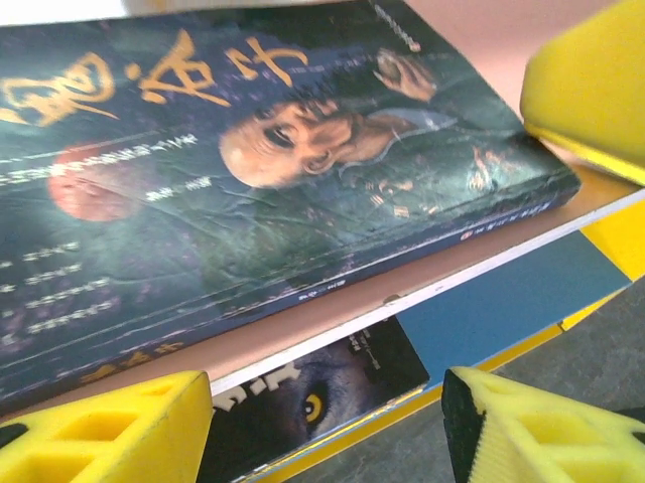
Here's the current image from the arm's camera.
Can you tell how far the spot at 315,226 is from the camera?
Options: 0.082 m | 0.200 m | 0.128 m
0.128 m
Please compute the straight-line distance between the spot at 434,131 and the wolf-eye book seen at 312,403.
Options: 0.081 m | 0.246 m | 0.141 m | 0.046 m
0.246 m
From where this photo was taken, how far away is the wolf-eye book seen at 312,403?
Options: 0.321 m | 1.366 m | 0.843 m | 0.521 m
0.321 m
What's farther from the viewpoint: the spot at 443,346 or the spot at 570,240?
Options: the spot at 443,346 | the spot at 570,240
the spot at 570,240
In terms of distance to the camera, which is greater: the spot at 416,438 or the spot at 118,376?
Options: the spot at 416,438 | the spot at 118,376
the spot at 416,438
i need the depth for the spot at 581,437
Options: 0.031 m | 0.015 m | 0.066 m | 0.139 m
0.066 m
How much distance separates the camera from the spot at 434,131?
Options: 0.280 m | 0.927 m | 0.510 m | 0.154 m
0.154 m
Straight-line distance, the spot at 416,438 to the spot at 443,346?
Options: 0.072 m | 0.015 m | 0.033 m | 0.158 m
0.158 m
